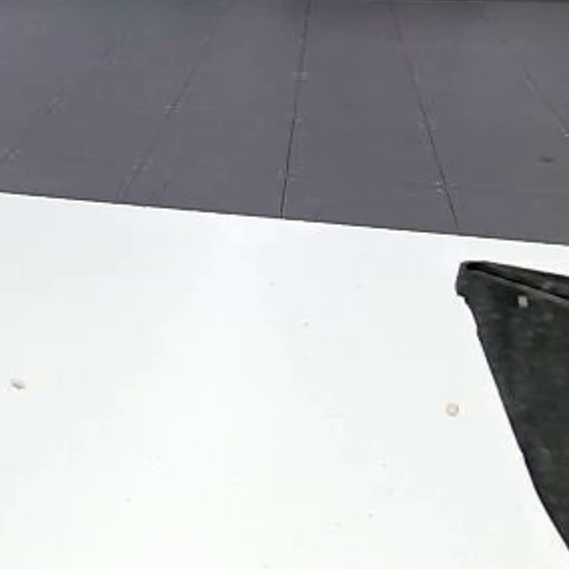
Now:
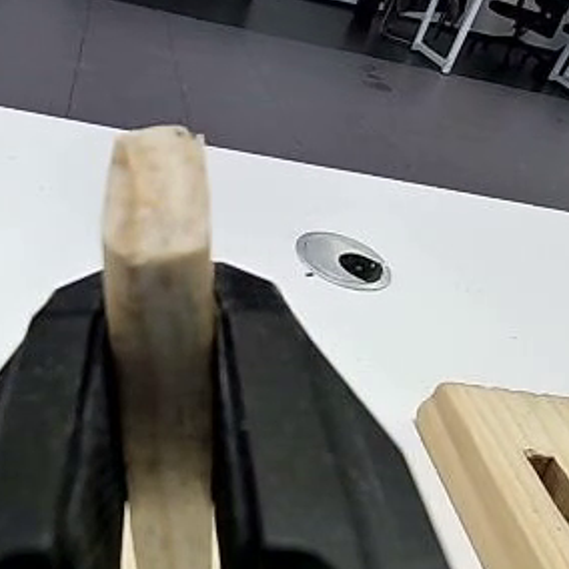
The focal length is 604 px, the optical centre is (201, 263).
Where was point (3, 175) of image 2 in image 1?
[266, 313]
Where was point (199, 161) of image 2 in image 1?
moved
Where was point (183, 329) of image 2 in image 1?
moved
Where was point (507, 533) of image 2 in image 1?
out of view
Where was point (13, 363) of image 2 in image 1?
on the gripper
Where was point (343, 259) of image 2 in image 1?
out of view
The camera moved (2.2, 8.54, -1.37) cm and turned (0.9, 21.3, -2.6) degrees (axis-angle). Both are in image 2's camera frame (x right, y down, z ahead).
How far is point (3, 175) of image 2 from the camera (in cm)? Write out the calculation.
In image 1: (266, 313)
Lens distortion: small
Corrected for the turn = (266, 313) rotated by (-0.9, -21.3, 2.6) degrees = (35, 322)
Shift in y = 322 − 175 = 147 px
Pixels from centre = 322 − 263 = 59 px
Depth = (focal length × move down − pixels from centre × move ahead) ÷ shift = (604 × 8.54 − 59 × (-1.37)) ÷ 147 = (5158.16 − (-80.83)) ÷ 147 = 5238.99 ÷ 147 = 35.6 cm
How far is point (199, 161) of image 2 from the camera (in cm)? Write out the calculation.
In image 1: it moved, so can't triangulate
Estimated depth ≈ 7.6 cm
